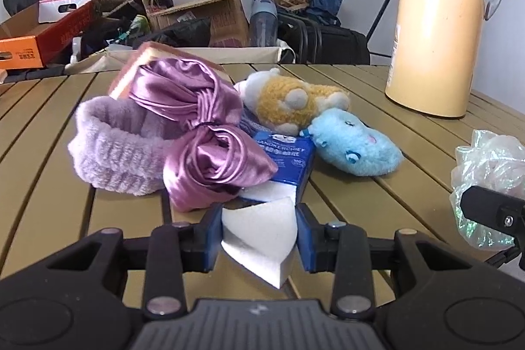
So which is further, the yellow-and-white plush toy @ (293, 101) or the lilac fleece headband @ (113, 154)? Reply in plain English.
I'd go with the yellow-and-white plush toy.
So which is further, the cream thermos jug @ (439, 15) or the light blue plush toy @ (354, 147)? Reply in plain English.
I'd go with the cream thermos jug.
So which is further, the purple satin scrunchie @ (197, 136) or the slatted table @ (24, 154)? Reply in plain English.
I'd go with the slatted table.
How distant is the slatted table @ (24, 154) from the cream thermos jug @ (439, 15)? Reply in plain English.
approx 54.1 centimetres
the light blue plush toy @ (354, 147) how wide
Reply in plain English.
Around 4.4 centimetres across.
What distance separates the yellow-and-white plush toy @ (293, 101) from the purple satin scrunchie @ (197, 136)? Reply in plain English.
roughly 13.0 centimetres
